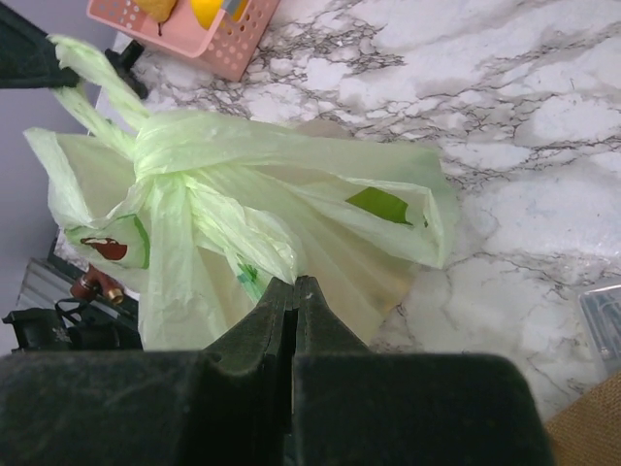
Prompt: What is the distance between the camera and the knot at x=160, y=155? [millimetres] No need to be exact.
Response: 158 mm

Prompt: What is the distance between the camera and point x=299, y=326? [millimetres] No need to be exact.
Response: 94 mm

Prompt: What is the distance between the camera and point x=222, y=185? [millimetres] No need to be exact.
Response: 164 mm

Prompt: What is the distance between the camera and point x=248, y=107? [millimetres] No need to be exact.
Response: 509 mm

